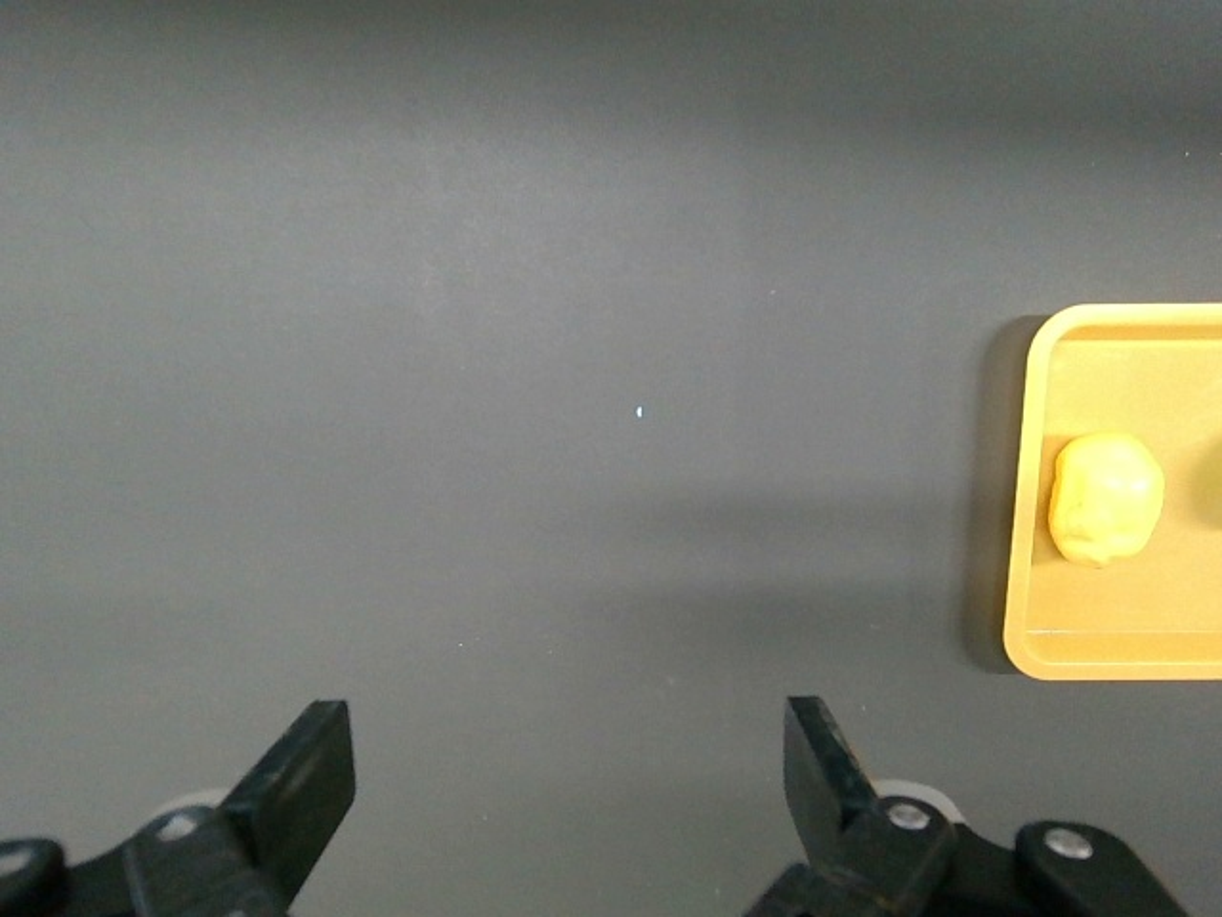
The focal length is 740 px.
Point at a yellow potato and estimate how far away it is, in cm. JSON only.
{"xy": [1104, 507], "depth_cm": 48.5}
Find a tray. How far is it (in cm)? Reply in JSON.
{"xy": [1135, 371], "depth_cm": 51.2}
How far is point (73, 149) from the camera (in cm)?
49.6
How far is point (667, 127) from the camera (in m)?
0.492
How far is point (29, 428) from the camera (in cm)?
52.9
